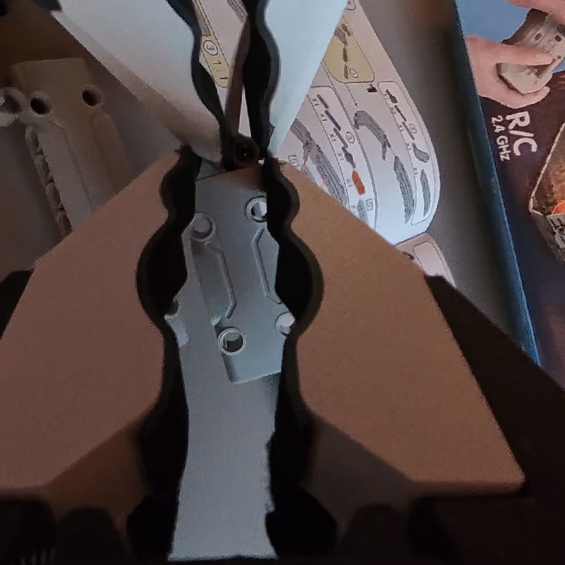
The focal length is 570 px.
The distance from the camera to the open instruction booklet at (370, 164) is 0.23 metres.
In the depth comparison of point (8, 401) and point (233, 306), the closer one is point (8, 401).
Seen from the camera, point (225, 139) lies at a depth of 0.13 metres.
